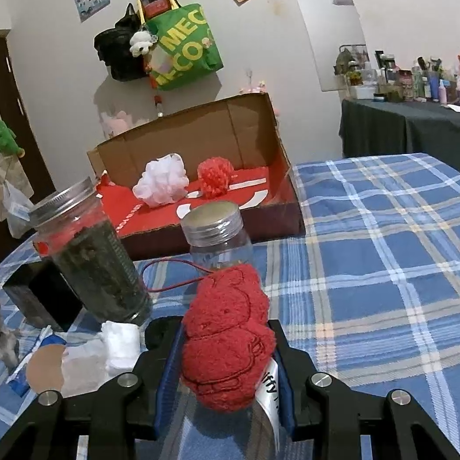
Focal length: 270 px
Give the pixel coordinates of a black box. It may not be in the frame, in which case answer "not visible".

(42,295)

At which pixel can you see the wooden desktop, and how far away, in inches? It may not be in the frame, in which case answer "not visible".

not visible

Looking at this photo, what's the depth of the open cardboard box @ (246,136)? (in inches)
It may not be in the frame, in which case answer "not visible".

17.6

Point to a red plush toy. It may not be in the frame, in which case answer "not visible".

(227,335)

